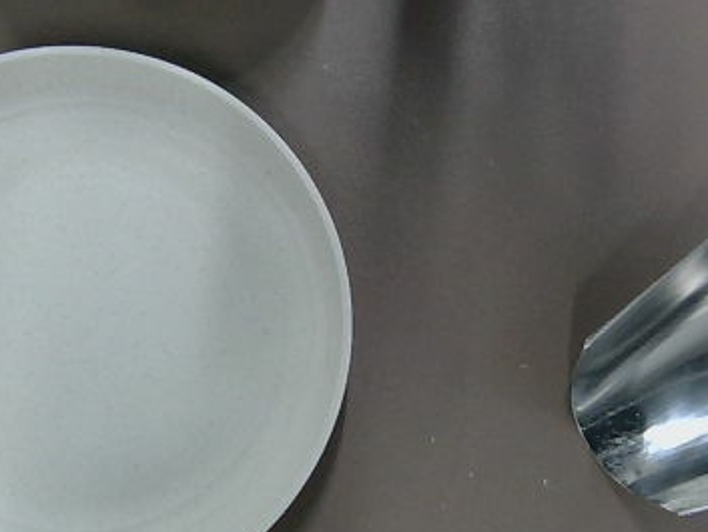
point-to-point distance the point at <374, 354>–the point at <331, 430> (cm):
3.8
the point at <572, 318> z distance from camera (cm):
34.3
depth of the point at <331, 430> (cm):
31.8
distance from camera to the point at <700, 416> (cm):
31.8
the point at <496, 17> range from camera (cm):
36.2
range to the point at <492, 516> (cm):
33.2
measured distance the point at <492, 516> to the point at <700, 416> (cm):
8.2
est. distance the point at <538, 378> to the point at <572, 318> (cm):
2.6
